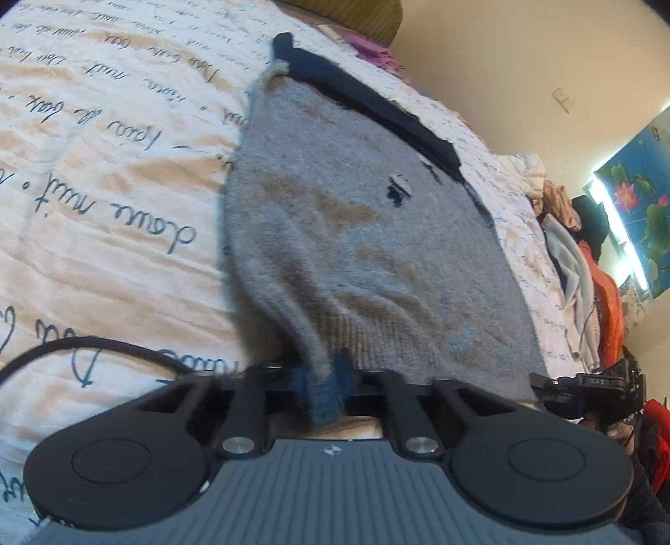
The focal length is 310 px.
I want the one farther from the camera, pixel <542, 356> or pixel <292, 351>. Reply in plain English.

The farther one is pixel <542, 356>.

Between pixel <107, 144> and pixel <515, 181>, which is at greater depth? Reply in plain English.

Pixel <515, 181> is further away.

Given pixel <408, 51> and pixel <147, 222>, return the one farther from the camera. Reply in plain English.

Pixel <408, 51> is the farther one.

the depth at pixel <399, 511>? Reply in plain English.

About 1.7in from the camera.

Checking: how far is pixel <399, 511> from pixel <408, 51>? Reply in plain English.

Best guess: 96.5in.

